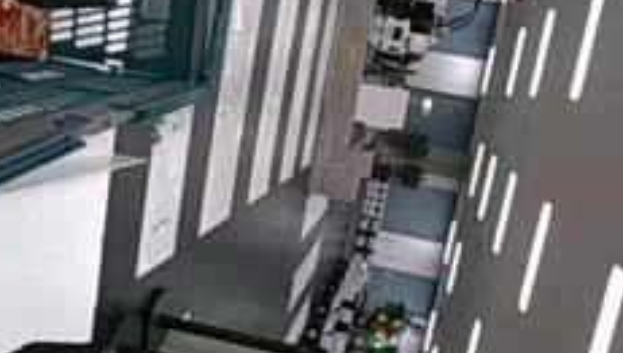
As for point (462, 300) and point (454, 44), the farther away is point (454, 44).
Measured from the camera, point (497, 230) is 8.77 m away.
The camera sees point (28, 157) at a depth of 0.28 m.
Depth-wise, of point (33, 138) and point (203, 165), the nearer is point (33, 138).
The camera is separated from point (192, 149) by 2.99 m.
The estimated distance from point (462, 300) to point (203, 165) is 8.09 m.
